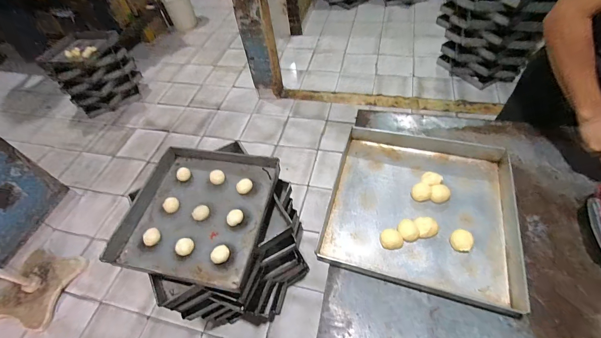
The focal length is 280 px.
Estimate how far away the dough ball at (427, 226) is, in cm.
74.4
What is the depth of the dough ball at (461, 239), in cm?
71.1
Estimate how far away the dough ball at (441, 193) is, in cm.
79.9
